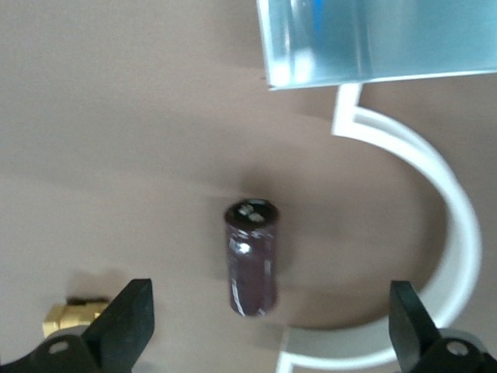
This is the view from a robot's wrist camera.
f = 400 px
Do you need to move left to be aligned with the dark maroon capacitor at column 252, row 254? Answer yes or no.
Yes
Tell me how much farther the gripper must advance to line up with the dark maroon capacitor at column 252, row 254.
51 mm
